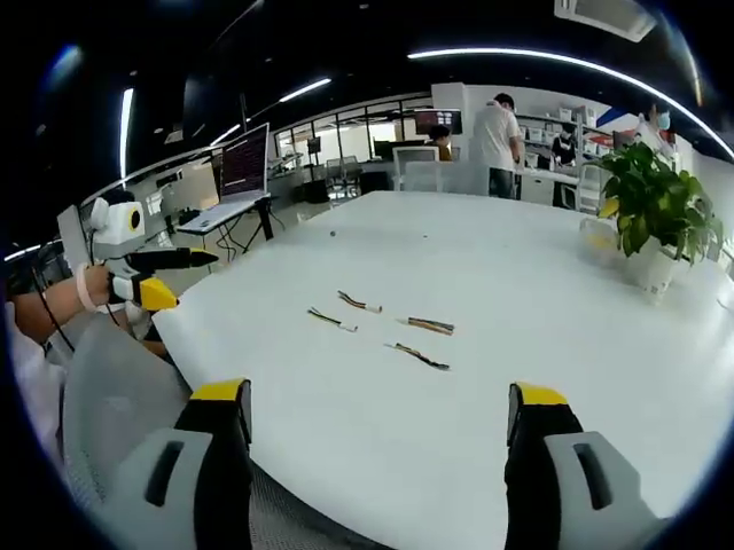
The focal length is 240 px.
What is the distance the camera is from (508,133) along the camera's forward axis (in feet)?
6.348

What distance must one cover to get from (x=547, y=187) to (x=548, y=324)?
2.864 m

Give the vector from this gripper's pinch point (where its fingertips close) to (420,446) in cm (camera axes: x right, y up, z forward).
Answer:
(3.2, -10.3, 6.0)

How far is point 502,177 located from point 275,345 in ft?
8.493

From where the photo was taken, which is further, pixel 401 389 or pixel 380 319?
pixel 380 319

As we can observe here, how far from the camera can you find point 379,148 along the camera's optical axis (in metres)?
4.739

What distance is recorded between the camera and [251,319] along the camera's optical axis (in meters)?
0.392

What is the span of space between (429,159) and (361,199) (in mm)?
1504

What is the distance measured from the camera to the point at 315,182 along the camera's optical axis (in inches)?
186.60

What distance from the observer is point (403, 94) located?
469.8cm

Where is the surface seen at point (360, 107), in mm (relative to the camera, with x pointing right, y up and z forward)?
(-351, 4349, 4977)

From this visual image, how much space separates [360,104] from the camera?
4966 millimetres

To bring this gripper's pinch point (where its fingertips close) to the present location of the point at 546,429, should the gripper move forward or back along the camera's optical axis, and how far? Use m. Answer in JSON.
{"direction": "back", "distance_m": 0.068}

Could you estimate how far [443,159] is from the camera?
2260 mm

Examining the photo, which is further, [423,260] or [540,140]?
[540,140]

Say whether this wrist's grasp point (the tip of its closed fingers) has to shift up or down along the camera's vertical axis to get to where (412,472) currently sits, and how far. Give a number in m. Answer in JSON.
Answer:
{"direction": "down", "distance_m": 0.118}

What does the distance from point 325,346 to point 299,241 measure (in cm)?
46.8

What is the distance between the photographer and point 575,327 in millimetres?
274

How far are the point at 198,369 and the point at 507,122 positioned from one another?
2.917 m

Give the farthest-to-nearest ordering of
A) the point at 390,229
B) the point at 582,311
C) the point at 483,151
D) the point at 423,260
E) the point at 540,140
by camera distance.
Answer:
the point at 540,140 > the point at 483,151 > the point at 390,229 > the point at 423,260 > the point at 582,311

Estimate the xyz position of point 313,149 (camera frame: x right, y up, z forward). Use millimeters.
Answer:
(-1295, 2770, 4512)

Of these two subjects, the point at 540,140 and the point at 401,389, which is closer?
the point at 401,389

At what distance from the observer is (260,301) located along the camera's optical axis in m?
0.438

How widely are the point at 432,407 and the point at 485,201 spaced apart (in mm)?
955

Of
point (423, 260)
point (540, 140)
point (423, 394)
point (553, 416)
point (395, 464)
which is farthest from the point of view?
point (540, 140)

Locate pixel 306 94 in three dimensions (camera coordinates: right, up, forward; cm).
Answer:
(-158.0, 431.8, 426.8)

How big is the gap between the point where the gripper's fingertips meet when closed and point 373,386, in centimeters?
14.7
